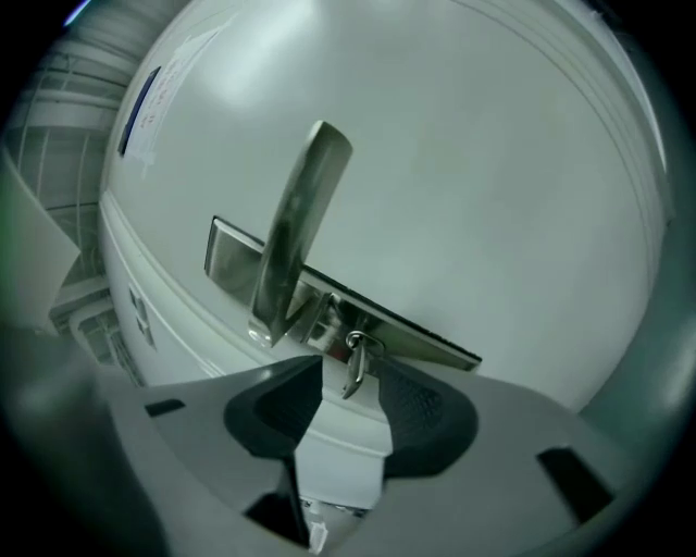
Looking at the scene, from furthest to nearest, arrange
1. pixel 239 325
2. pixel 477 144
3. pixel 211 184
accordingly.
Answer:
1. pixel 239 325
2. pixel 211 184
3. pixel 477 144

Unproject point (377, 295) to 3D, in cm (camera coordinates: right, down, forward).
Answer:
(2.5, 1.6, 13.8)

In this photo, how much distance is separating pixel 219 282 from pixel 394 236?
191mm

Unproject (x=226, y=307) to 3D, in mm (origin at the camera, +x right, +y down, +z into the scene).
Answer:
(-153, 39, 176)

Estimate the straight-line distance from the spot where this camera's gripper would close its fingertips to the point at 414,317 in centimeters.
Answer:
7.5

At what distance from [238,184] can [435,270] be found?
20.0 cm

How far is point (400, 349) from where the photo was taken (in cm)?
13.9

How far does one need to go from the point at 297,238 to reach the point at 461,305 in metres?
0.142

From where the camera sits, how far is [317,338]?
0.150m

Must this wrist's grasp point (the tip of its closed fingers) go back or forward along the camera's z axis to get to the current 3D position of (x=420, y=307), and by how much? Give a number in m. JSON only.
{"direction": "forward", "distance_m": 0.028}

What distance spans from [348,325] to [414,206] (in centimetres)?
11.3

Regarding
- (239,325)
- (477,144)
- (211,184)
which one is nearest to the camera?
(477,144)

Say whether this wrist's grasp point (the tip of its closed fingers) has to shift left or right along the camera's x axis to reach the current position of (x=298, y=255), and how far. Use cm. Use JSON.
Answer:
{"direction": "left", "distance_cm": 1.9}

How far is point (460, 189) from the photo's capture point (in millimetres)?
105

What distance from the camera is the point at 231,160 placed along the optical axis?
0.127 metres

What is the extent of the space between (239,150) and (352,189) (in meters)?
0.128

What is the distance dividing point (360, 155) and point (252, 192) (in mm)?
103

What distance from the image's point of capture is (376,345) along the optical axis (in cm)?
14.1

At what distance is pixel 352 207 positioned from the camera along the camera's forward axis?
0.404ft

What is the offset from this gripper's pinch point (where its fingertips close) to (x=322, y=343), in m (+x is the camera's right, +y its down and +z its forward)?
(-0.019, 0.011, 0.044)

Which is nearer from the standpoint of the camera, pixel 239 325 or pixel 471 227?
pixel 471 227

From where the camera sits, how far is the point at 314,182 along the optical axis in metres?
0.065

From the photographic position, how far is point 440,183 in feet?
0.351

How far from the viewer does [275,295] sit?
0.273 feet

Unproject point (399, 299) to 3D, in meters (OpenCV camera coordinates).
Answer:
(0.043, 0.020, 0.136)

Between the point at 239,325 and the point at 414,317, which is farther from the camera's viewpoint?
the point at 239,325

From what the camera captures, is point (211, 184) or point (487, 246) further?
point (211, 184)
